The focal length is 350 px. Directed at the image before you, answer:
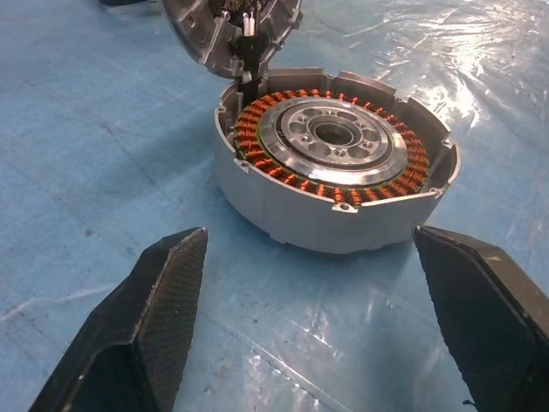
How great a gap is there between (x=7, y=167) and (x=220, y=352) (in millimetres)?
136

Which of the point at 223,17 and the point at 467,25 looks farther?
the point at 467,25

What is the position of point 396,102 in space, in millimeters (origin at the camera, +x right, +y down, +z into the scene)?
(60, -51, 169)

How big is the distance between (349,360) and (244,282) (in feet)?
0.146

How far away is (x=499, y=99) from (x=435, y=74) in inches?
1.97

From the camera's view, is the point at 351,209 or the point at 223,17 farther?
the point at 223,17

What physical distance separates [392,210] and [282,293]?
0.048 metres

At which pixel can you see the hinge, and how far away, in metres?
(250, 51), 0.155 metres

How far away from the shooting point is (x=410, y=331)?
0.118 m

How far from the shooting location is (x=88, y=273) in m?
0.123

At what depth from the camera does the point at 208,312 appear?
0.382 ft

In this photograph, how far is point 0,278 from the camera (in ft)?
0.390

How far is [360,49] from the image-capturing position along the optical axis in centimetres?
29.1

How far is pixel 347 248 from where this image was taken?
128 millimetres

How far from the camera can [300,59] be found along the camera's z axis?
0.266m

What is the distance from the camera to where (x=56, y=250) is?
0.423 feet

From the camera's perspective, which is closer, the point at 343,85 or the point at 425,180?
the point at 425,180

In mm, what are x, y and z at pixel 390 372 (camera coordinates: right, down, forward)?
(37, 53, 108)
